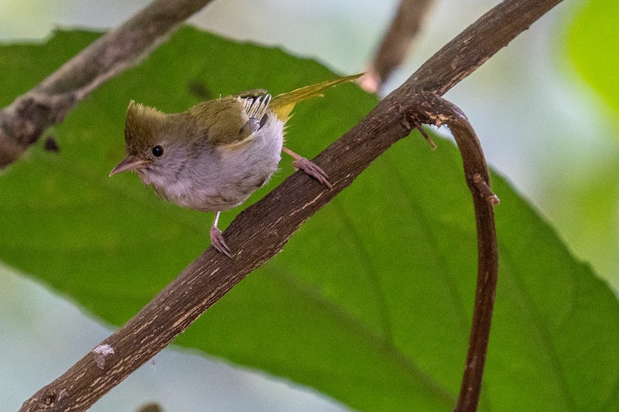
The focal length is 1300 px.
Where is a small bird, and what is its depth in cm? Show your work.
Location: (215, 150)
Endpoints: (109, 175), (358, 77)
Size in the image = sqrt((358 - 109)^2 + (175 - 77)^2) = 268 px
Actual size ≈ 10.5 cm
Distance = focal length * actual size / size in the image = 1300 * 10.5 / 268 = 50.9 cm
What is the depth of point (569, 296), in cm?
46.8
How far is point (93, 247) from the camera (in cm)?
52.7
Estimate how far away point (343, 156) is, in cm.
38.6
